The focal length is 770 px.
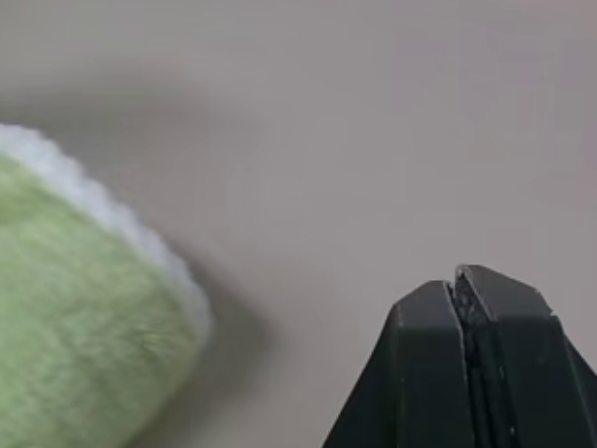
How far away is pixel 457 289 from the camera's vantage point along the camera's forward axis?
8.8 cm

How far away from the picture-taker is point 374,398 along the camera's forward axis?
71 mm

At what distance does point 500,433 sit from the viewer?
0.207 ft

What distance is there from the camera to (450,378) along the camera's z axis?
0.068 metres

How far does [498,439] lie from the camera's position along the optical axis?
0.063m

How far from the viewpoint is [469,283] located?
87 millimetres

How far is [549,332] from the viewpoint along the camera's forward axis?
71 mm

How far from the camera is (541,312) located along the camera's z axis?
7.5 cm
